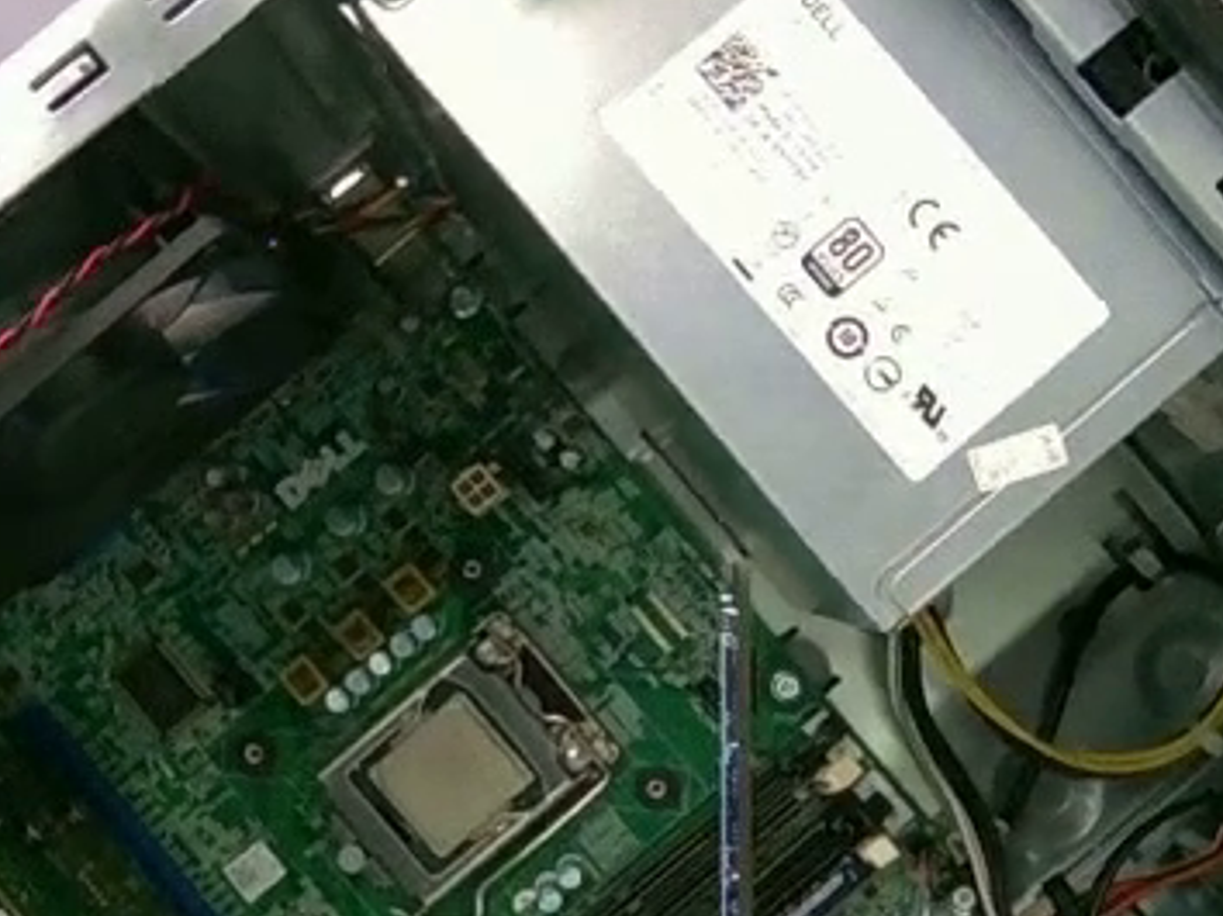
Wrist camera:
To fit around the large white label at [789, 139], the fingers should spread 0.042 metres.
In the real world, the longest dimension of the large white label at [789, 139] is about 0.077 metres.
The distance of the smaller white tag at [1027, 454] from the green motherboard at [274, 841] is about 0.230 metres.
